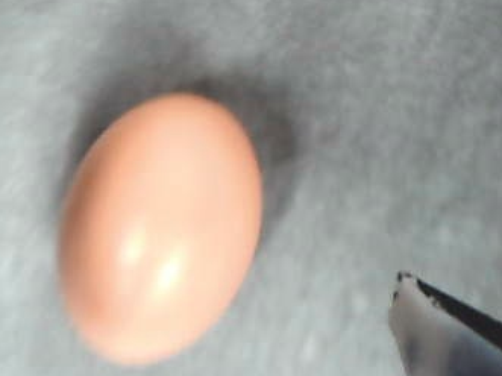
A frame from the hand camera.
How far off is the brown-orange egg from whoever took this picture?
about 14 centimetres
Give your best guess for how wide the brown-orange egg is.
about 4 centimetres
